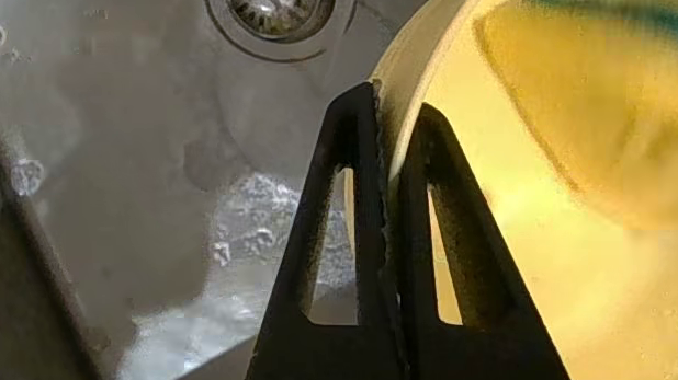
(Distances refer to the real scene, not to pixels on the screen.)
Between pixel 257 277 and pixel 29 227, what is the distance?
0.516ft

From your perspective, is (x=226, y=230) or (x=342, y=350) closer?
(x=342, y=350)

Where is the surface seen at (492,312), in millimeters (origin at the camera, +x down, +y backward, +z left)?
(16, -95, -20)

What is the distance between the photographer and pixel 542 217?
0.595ft

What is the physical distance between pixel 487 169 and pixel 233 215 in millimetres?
348

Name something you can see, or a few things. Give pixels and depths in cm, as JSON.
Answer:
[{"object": "sponge", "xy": [637, 90], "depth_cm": 17.0}]

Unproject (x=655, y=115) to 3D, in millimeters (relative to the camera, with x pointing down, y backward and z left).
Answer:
(-18, -173, -75)

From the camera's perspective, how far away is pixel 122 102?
51.1 centimetres

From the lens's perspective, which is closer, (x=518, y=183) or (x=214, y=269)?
(x=518, y=183)

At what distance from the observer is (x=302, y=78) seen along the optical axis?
538mm

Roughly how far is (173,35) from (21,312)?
240 mm

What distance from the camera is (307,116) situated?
1.747ft

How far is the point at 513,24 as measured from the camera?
0.167m

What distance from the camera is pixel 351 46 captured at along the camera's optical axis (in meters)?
0.549

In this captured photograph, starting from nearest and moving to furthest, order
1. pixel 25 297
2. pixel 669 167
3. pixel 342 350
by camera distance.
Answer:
pixel 342 350 → pixel 669 167 → pixel 25 297

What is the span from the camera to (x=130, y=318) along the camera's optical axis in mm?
478

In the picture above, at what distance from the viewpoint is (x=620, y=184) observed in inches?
7.16

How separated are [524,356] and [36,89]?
0.487m
